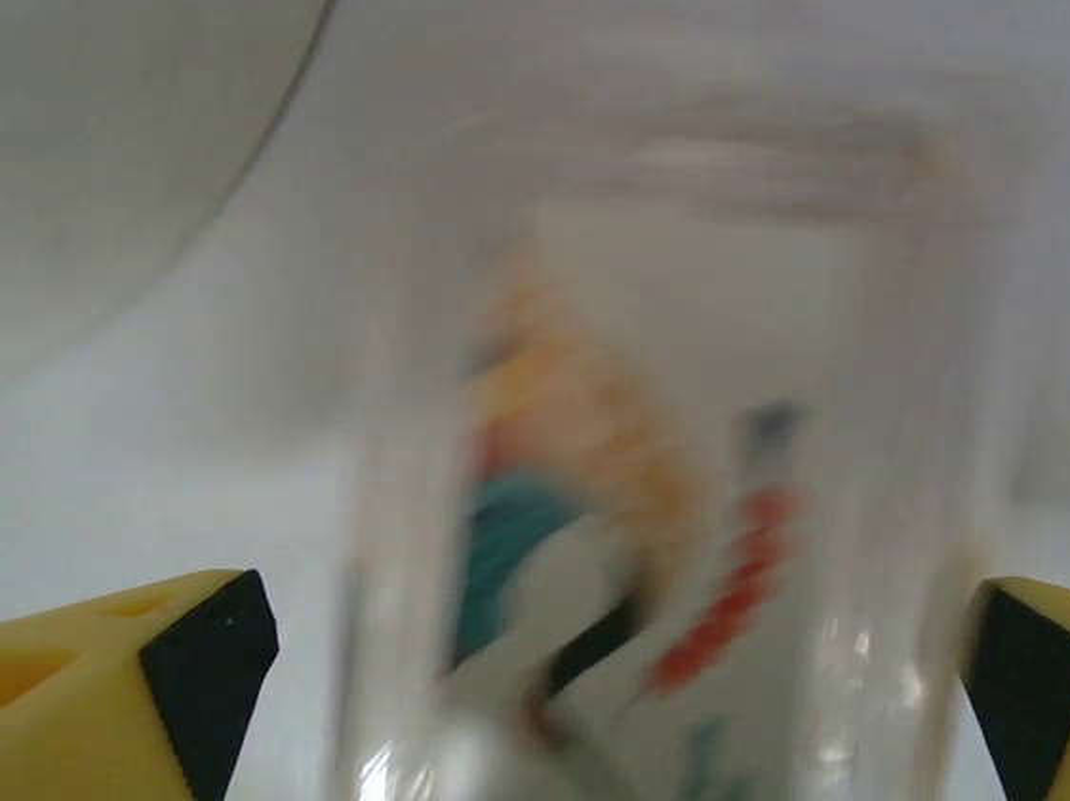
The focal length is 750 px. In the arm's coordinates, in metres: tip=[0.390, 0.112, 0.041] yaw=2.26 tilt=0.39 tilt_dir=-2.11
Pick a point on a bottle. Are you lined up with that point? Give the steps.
Bottle: at (686, 516)
Going straight down, the gripper lands at: (634, 551)
Gap right in the picture ≈ 0.007 m
Gap up in the picture ≈ 0.006 m
Picture right, in the arm's axes = (cos(yaw), sin(yaw)) = (cos(2.26), sin(2.26)) = (-0.636, 0.772)
Picture up, in the arm's axes = (-sin(yaw), cos(yaw)) = (-0.772, -0.636)
Move = gap right × picture right + gap up × picture up = 0.007 × (-0.636, 0.772) + 0.006 × (-0.772, -0.636) = (-0.009, 0.002) m
Goal = tip + move = (0.390, 0.112) + (-0.009, 0.002) = (0.381, 0.114) m
Length of the move = √((-0.009)² + 0.002²) = 0.009 m
Lined up (within 0.02 m)? 0.009 < 0.02, so yes
